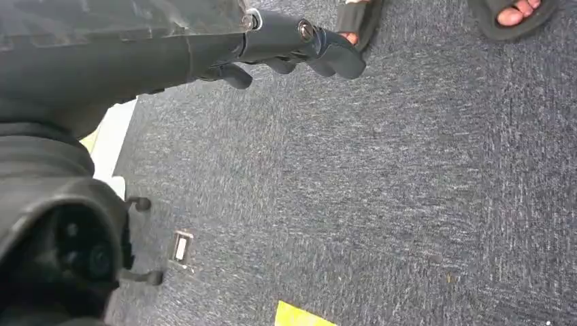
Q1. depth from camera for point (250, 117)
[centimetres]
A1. 100.8 cm

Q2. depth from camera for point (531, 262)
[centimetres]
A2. 45.3 cm

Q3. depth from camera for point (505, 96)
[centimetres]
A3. 53.2 cm

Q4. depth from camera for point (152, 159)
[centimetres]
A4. 142.3 cm

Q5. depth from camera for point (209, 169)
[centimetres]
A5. 109.1 cm

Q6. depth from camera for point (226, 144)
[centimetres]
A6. 106.0 cm

